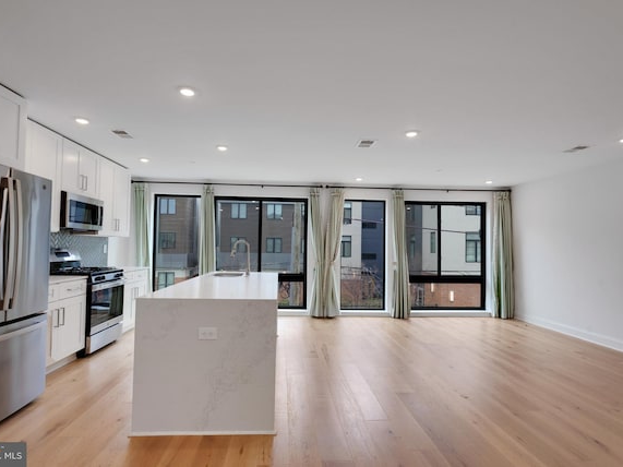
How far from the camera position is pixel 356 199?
656cm

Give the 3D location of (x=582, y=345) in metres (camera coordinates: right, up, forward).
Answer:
(3.67, -1.52, 4.78)

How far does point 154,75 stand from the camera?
2365 millimetres

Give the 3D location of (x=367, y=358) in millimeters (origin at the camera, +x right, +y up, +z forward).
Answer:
(643, -1458, 4015)

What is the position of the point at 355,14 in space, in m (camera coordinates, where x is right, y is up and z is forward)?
(0.22, 1.12, 1.76)

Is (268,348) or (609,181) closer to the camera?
(268,348)

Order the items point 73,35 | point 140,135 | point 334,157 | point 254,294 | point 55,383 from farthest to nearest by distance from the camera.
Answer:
point 334,157 > point 140,135 > point 55,383 > point 254,294 > point 73,35

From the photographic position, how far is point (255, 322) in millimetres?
2337

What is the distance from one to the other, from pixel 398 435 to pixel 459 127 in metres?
2.73

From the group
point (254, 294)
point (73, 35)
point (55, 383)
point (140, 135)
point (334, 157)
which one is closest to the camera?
point (73, 35)

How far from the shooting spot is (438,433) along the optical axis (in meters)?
2.41

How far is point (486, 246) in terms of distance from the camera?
6.93m

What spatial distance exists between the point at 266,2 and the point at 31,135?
293cm

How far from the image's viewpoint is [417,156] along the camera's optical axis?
443 centimetres

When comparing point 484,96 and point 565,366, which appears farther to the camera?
point 565,366

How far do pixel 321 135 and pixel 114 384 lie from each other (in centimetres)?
314

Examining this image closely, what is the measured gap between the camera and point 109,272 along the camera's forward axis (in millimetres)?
4176

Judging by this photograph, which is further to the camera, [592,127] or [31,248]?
[592,127]

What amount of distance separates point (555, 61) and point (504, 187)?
4.93 metres

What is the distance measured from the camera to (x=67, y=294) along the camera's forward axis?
3.40 m

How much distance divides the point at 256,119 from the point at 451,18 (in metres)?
1.84

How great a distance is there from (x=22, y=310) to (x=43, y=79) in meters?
1.72

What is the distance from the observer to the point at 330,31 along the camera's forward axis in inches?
74.4
